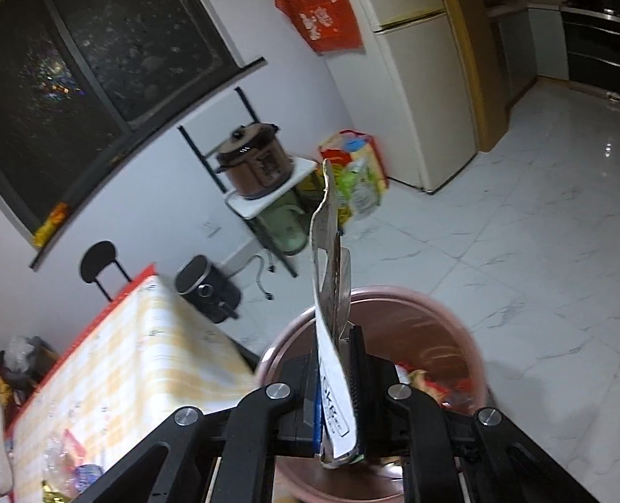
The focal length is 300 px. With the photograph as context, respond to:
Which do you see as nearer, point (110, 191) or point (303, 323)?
point (303, 323)

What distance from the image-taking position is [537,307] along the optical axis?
80.6cm

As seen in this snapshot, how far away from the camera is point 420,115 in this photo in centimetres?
114.5

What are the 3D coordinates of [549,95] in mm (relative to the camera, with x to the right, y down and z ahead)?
(1901, -1296, 1568)

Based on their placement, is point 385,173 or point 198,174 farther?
point 385,173

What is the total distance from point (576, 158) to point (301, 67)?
5.356 feet

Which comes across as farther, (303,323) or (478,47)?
(478,47)

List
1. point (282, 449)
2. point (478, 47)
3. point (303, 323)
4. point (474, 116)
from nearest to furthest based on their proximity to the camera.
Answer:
point (282, 449), point (303, 323), point (478, 47), point (474, 116)

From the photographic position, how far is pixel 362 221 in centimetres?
151.4

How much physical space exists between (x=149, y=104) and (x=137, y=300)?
1.17 metres

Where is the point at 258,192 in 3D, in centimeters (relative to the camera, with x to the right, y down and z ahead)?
(-21.3, -24.6, 120.7)

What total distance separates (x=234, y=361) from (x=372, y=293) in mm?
298

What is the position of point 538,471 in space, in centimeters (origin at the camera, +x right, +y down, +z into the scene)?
(5.1, 5.1, 3.8)

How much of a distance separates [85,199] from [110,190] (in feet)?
0.46

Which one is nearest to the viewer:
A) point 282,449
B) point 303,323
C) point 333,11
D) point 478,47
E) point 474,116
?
point 282,449

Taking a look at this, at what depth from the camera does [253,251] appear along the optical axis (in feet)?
5.63

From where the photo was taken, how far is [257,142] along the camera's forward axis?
1.09 metres

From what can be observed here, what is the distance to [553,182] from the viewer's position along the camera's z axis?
3.585 feet

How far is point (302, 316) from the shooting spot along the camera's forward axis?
14.50 inches

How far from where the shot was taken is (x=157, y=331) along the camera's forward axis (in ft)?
1.34

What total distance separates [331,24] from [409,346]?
1.30 meters

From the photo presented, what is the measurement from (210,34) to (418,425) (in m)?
1.73

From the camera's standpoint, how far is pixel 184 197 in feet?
4.57
